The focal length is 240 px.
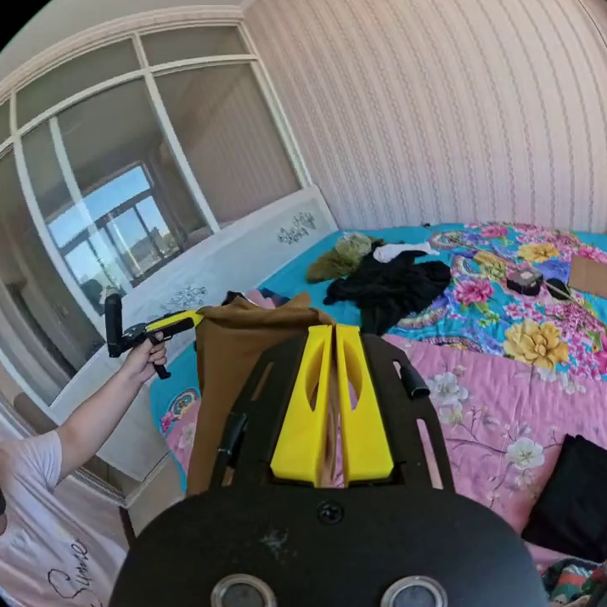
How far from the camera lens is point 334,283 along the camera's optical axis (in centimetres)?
118.0

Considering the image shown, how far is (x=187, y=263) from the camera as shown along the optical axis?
1362 mm

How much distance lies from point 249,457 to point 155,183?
182.9 cm

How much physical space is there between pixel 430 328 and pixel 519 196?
43.88 inches

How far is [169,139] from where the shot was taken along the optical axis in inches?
50.02

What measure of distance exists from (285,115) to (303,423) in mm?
2302

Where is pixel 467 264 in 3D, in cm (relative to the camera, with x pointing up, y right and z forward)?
(19.9, 75.5, 94.7)

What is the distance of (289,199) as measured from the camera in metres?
1.795

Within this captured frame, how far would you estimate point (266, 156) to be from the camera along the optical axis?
6.140 feet

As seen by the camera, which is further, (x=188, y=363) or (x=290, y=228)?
(x=290, y=228)

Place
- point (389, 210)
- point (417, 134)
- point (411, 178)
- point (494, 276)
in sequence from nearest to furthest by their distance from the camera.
point (494, 276)
point (417, 134)
point (411, 178)
point (389, 210)

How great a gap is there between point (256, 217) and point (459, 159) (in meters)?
1.375

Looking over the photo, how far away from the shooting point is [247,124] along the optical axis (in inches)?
66.65

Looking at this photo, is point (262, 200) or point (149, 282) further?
point (262, 200)

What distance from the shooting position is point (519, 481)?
0.262 meters

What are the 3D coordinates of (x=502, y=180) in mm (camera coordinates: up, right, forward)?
(759, 1120, 989)

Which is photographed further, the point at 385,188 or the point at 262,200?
the point at 262,200

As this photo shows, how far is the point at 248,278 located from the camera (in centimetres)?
160.2

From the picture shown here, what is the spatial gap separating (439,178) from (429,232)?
1.206ft

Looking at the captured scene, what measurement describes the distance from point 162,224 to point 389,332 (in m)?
1.509

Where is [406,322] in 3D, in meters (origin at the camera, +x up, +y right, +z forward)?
(-0.064, 0.375, 0.823)

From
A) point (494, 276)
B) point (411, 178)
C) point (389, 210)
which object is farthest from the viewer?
point (389, 210)

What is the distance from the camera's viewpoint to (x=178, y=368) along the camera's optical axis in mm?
1224
